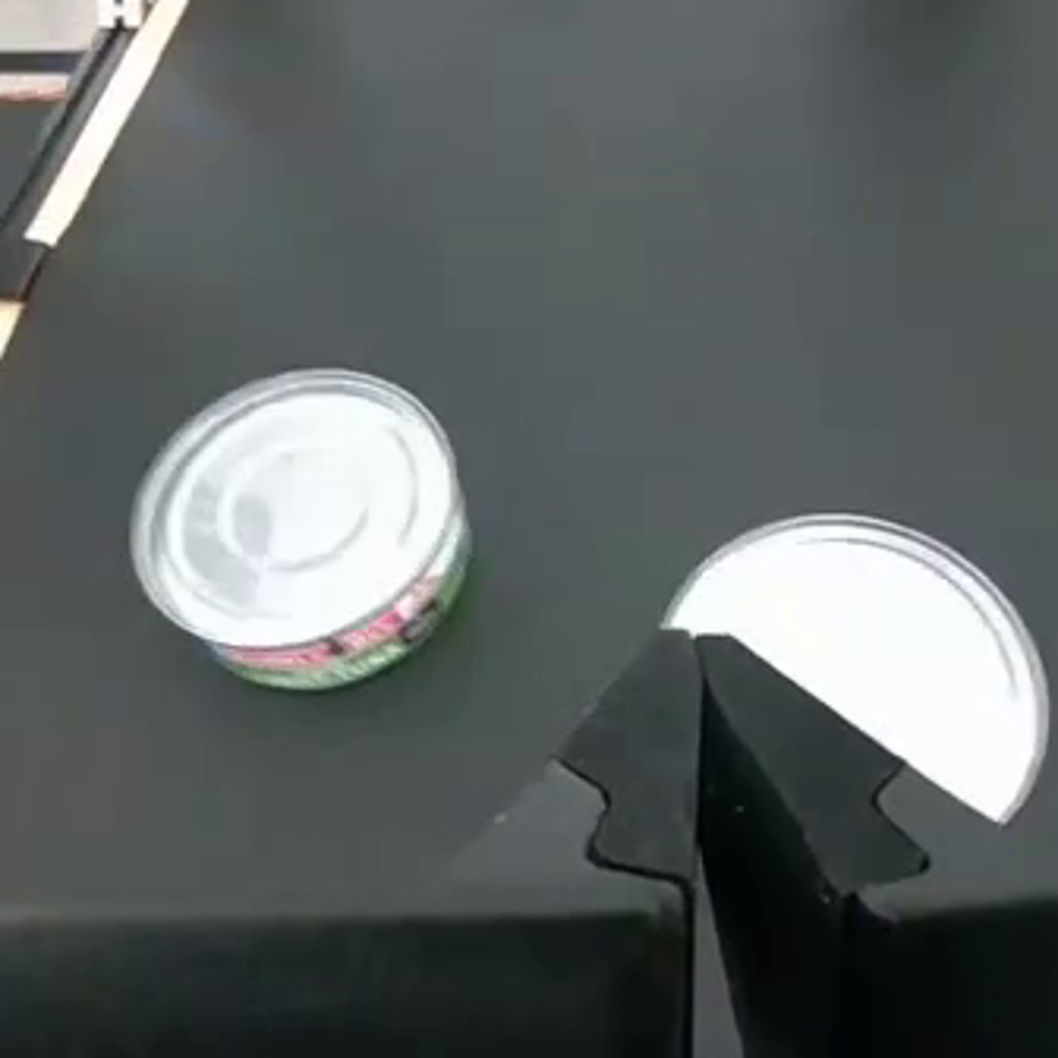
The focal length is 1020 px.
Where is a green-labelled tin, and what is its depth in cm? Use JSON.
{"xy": [303, 524], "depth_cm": 26.6}
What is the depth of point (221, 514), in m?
0.270
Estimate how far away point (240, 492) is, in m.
0.273
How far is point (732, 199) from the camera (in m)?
0.364
